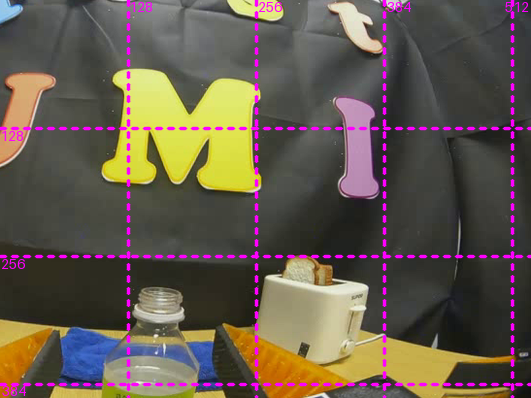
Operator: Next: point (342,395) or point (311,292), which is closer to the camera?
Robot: point (342,395)
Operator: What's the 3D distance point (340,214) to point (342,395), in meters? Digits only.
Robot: 0.741
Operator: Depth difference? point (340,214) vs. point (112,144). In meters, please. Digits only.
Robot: 0.269
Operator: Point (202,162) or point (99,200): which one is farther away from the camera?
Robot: point (202,162)
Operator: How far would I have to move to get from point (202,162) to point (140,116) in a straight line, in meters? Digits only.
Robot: 0.160
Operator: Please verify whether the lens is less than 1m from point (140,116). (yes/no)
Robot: yes
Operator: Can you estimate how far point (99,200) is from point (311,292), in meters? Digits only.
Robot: 0.421
